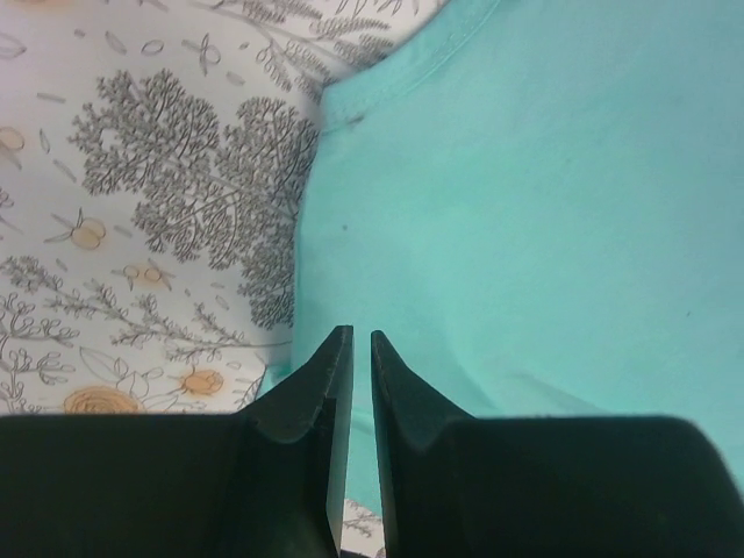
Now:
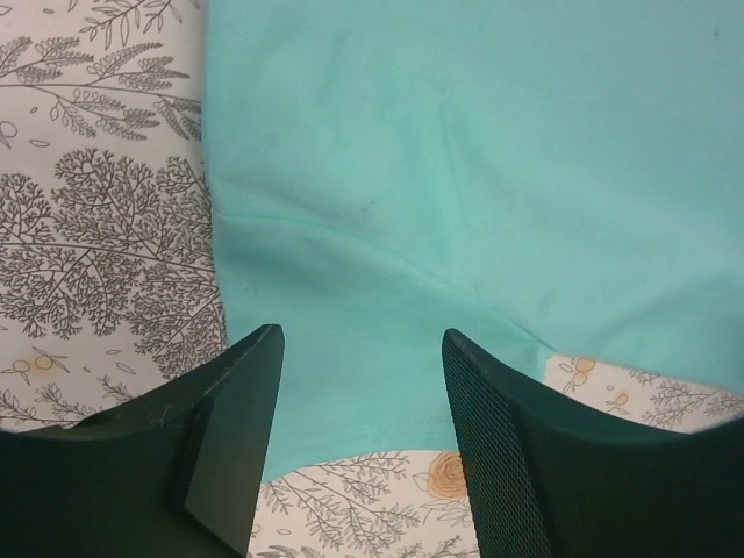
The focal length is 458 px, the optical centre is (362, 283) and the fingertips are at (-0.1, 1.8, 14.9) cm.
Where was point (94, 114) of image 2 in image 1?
[298, 70]
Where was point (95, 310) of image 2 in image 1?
[218, 245]
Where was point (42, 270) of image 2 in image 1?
[186, 194]
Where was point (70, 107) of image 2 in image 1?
[278, 55]
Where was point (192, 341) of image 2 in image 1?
[290, 298]
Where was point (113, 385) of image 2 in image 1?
[205, 313]
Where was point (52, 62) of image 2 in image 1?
[282, 6]
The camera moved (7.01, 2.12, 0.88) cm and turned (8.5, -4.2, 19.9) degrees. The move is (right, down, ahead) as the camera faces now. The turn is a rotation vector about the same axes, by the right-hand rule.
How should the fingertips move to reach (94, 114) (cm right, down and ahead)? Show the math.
Match in image 1: (298, 70)
Lens distortion: small
Without the rotation = (298, 70) rotated by (-8.5, 4.2, -19.9) degrees = (281, 175)
Shift in x = 281 − 94 = 187 px
Pixels from centre = 281 − 362 = -81 px
Depth = (focal length × move right − pixels from centre × move ahead) ÷ shift = (458 × 7.01 − (-81) × 0.88) ÷ 187 = (3210.58 − (-71.28)) ÷ 187 = 3281.86 ÷ 187 = 17.6 cm
Right of the camera ≈ -10.5 cm
Down from the camera ≈ -6.5 cm
Offset = (right, down, depth) − fingertips = (-10.5, -6.5, 17.6) − (-0.1, 1.8, 14.9) = (-10.4, -8.3, 2.7) cm
Would closing now pinch that exact spot? no
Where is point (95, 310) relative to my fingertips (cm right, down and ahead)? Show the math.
Match in image 1: (218, 245)
Lens distortion: small
Without the rotation = (218, 245) rotated by (-8.5, 4.2, -19.9) degrees = (260, 357)
Shift in x = 260 − 95 = 165 px
Pixels from centre = 260 − 362 = -102 px
Depth = (focal length × move right − pixels from centre × move ahead) ÷ shift = (458 × 7.01 − (-102) × 0.88) ÷ 165 = (3210.58 − (-89.76)) ÷ 165 = 3300.34 ÷ 165 = 20.0 cm
Right of the camera = (x − centre x) × depth ÷ focal length = (95 − 362) × 20.0 ÷ 458 = -11.7 cm
Down from the camera = (y − centre y) × depth ÷ focal length = (310 − 283) × 20.0 ÷ 458 = 1.2 cm
Offset = (right, down, depth) − fingertips = (-11.7, 1.2, 20.0) − (-0.1, 1.8, 14.9) = (-11.6, -0.6, 5.1) cm
Would closing now pinch that exact spot? no
